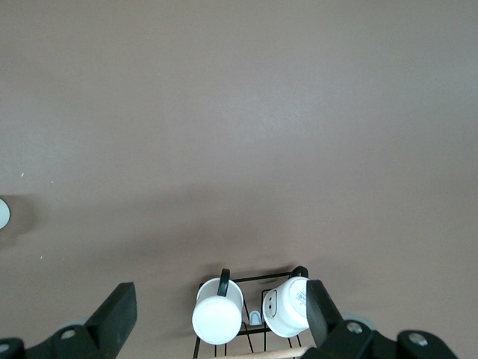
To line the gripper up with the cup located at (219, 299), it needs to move 23 mm to the left.
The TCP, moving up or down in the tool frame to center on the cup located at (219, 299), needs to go 186 mm down.
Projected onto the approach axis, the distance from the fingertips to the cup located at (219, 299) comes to 321 mm.
